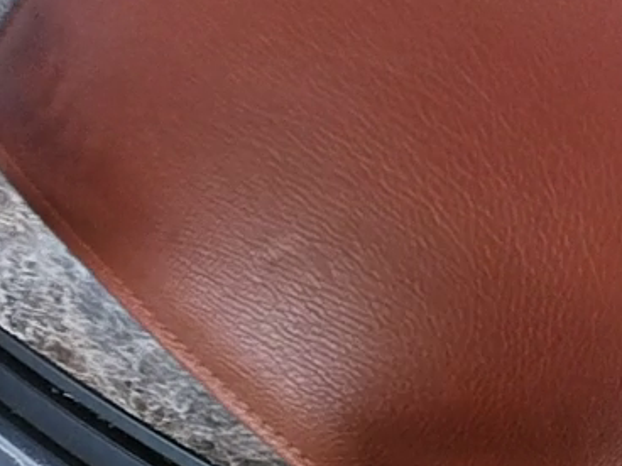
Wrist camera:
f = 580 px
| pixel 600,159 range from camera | 0.106 m |
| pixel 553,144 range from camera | 0.109 m |
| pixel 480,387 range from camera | 0.115 m |
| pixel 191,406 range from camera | 0.235 m |
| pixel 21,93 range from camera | 0.144 m |
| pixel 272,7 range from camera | 0.123 m |
